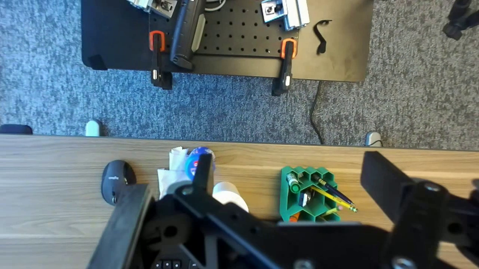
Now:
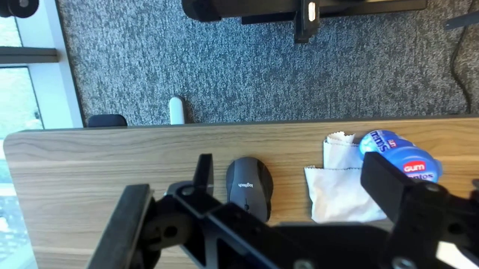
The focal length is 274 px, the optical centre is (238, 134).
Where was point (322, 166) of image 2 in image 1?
[168, 168]
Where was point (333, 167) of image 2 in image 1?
[175, 169]
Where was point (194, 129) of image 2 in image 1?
[82, 139]
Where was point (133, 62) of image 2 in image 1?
[56, 86]
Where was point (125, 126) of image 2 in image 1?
[29, 134]
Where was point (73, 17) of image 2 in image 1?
[0, 39]
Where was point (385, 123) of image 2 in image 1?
[206, 143]
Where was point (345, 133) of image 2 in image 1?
[183, 148]
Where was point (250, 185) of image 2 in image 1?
[116, 178]
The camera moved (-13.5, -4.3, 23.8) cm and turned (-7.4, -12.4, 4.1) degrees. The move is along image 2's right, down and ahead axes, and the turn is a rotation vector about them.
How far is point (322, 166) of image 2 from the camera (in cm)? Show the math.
Match in image 1: (168, 168)
Lens distortion: small
Without the rotation = (168, 168) rotated by (7.4, 12.4, -4.1) degrees = (230, 134)
Shift in x = 230 - 322 = -92 px
Pixels from centre = 230 - 238 = -8 px
Depth = (focal length * move right - pixels from centre * move ahead) / shift = (274 * (-13.5) - (-8) * 23.8) / (-92) = (-3699 - (-190.4)) / (-92) = -3508.6 / (-92) = 38.1 cm
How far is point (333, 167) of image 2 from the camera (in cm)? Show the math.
Match in image 1: (175, 169)
Lens distortion: small
Without the rotation = (175, 169) rotated by (7.4, 12.4, -4.1) degrees = (237, 135)
Shift in x = 237 - 333 = -96 px
Pixels from centre = 237 - 238 = -1 px
Depth = (focal length * move right - pixels from centre * move ahead) / shift = (274 * (-13.5) - (-1) * 23.8) / (-96) = (-3699 - (-23.8)) / (-96) = -3675.2 / (-96) = 38.3 cm
